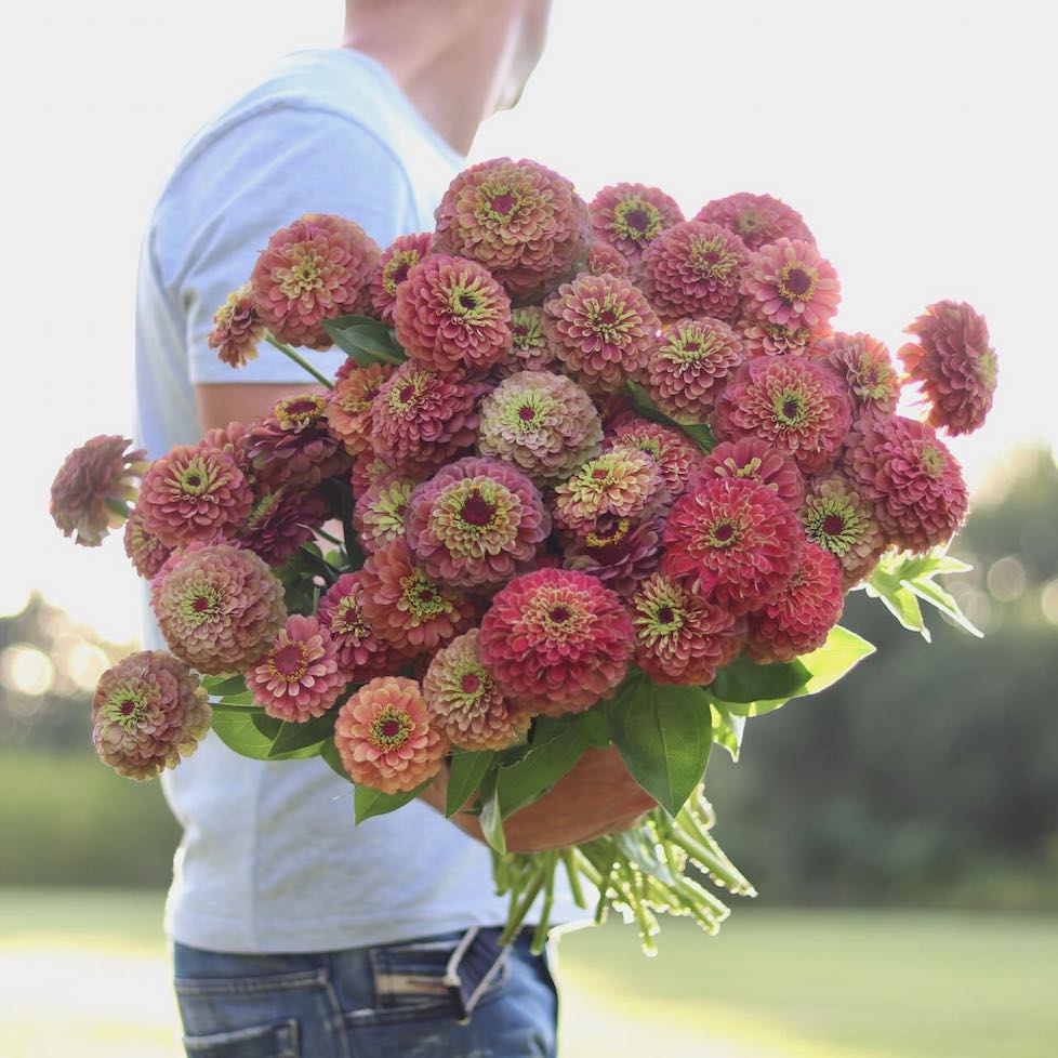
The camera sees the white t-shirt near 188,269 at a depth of 1.542 m.
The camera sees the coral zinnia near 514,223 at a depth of 1.248 m.
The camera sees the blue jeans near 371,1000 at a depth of 1.510 m.
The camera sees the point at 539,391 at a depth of 1.207 m.
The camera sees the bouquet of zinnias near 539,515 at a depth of 1.189 m.
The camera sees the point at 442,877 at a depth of 1.545 m.
